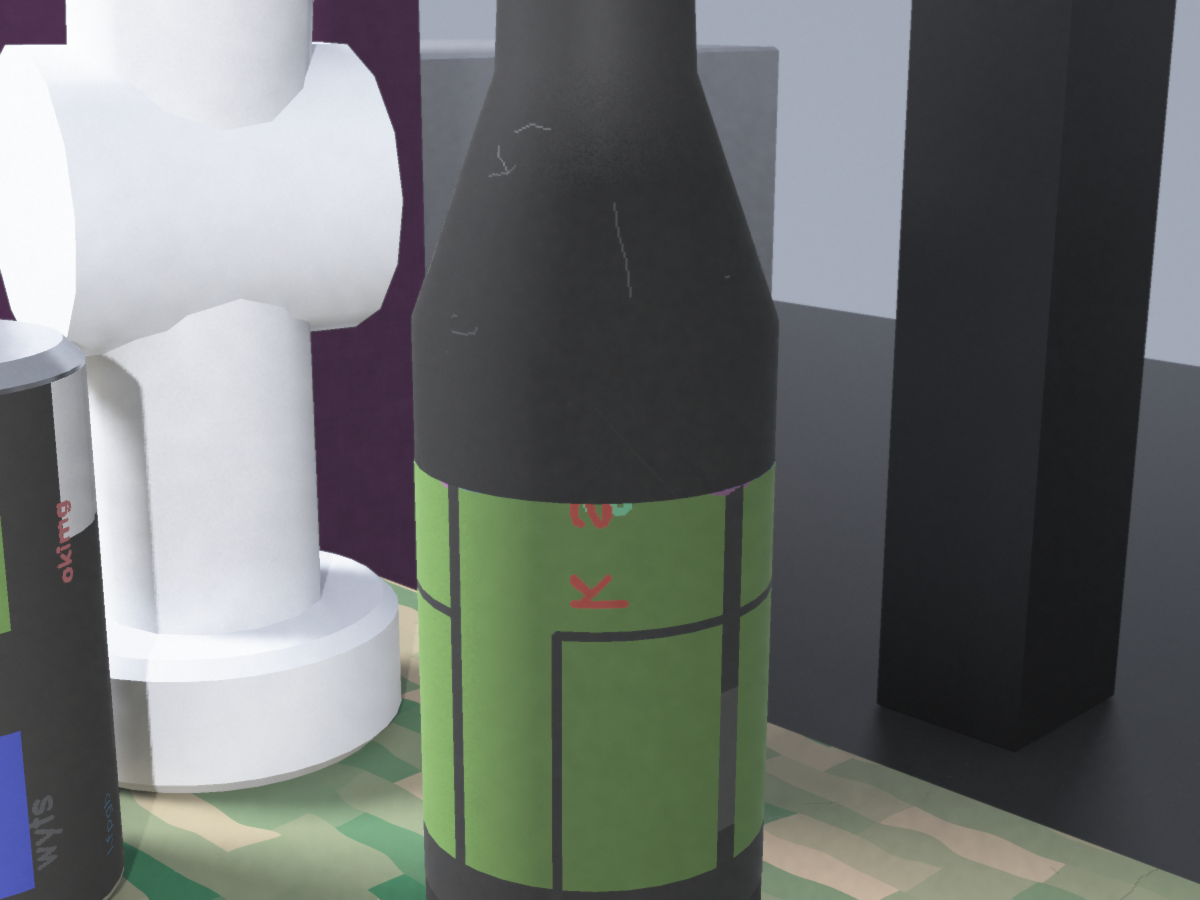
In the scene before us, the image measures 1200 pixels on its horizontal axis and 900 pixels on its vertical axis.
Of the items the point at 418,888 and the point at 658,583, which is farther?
the point at 418,888

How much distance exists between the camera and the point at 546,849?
265 millimetres

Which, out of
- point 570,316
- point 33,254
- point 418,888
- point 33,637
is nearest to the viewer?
point 570,316

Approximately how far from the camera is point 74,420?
328mm

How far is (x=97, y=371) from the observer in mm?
408

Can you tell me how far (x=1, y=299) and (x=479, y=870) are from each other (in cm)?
101.7

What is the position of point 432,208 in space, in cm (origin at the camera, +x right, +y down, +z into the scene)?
(-15.2, -22.0, 151.6)

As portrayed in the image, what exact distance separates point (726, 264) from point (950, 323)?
2056mm

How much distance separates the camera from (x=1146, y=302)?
2337mm

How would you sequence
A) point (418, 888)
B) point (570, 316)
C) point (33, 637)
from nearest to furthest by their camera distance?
point (570, 316) < point (33, 637) < point (418, 888)

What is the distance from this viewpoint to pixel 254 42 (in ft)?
1.248

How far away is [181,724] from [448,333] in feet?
0.609

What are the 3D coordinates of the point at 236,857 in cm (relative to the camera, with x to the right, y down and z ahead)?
(-8.3, 9.3, 37.8)

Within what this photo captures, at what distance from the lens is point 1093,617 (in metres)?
2.399

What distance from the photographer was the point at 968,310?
2.230 metres

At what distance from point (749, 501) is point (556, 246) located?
51 millimetres

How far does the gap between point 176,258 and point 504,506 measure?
16.1 centimetres

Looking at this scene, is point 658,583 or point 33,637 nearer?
point 658,583

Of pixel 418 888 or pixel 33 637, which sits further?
pixel 418 888

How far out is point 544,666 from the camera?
25.7cm

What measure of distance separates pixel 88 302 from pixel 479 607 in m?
0.162

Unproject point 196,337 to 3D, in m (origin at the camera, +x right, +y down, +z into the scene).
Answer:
(-0.096, -0.027, 0.397)

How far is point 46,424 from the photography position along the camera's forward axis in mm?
319
